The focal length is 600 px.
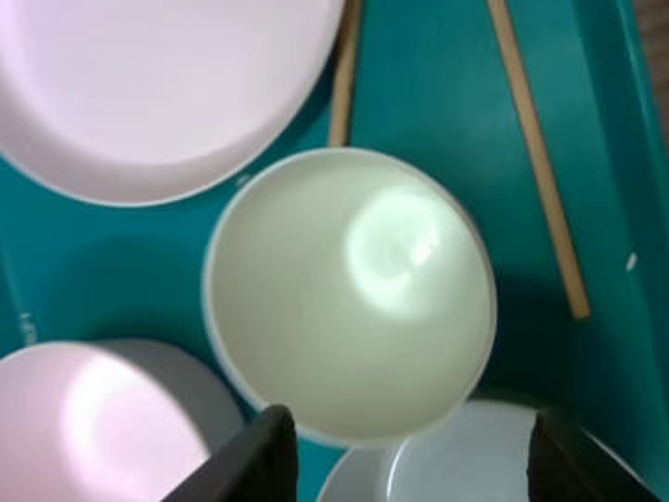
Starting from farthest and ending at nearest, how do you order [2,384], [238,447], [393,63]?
[2,384], [393,63], [238,447]

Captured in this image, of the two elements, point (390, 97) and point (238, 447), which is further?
point (390, 97)

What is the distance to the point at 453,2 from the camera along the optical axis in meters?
0.215

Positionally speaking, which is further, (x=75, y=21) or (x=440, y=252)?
(x=75, y=21)

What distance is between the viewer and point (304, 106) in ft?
0.788

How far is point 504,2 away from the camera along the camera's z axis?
0.208 m

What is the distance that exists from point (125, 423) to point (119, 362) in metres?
0.068

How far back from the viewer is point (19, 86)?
278mm

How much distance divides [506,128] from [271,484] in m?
0.166

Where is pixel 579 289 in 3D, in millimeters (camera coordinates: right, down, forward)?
(90, 14, 212)

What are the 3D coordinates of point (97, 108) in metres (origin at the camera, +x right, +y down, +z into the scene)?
(-0.101, -0.062, 0.269)

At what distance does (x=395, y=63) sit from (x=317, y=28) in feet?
0.106

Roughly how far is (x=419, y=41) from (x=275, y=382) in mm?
134

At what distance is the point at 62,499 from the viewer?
28.5 centimetres

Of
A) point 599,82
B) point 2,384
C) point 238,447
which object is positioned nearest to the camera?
point 238,447

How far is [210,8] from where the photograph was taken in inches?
9.67

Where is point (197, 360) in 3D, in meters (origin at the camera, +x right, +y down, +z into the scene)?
(-0.057, 0.046, 0.268)

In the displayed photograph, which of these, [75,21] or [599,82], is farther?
[75,21]

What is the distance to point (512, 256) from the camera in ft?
0.719

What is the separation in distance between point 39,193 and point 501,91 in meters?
0.210

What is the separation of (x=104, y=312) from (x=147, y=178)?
0.067 meters

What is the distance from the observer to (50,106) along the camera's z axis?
0.276 m

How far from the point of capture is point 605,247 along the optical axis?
0.681 feet
